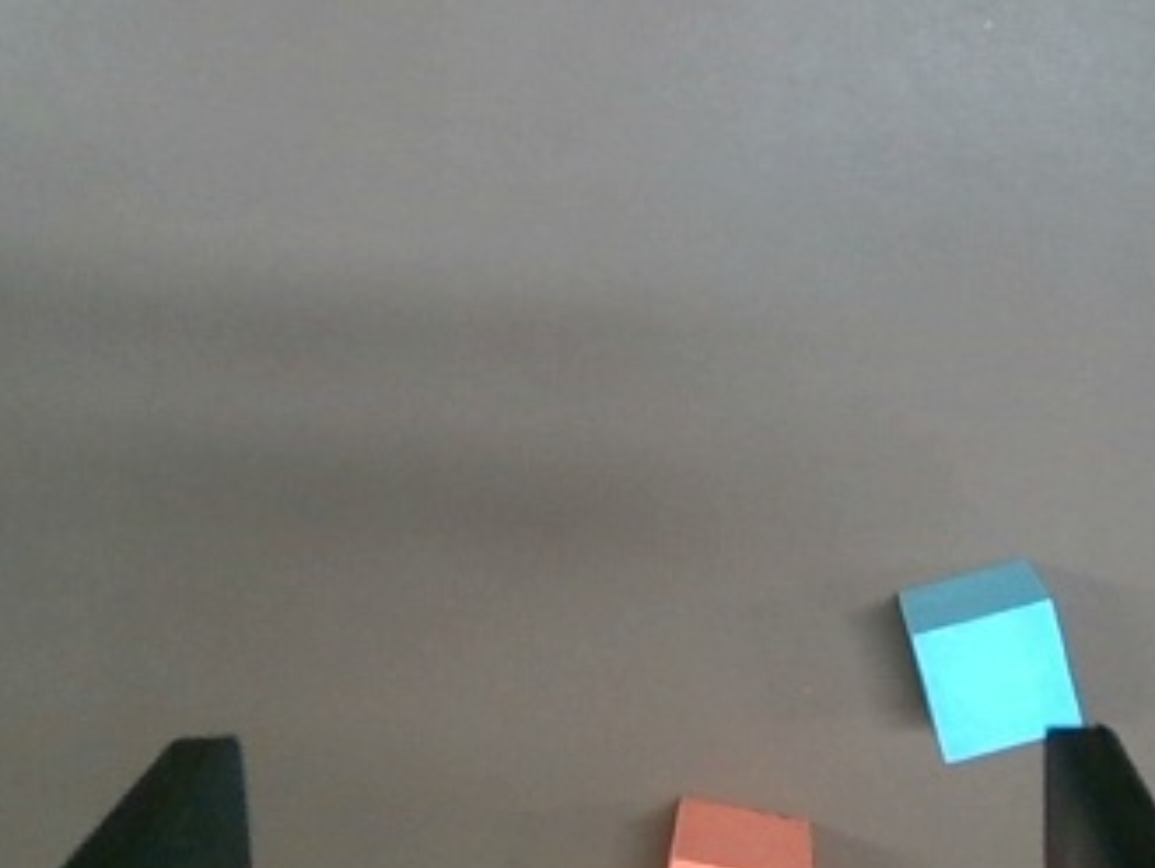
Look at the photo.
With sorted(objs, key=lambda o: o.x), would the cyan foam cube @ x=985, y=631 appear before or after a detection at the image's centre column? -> after
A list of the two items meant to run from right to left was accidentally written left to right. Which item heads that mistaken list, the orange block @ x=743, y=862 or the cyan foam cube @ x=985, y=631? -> the orange block
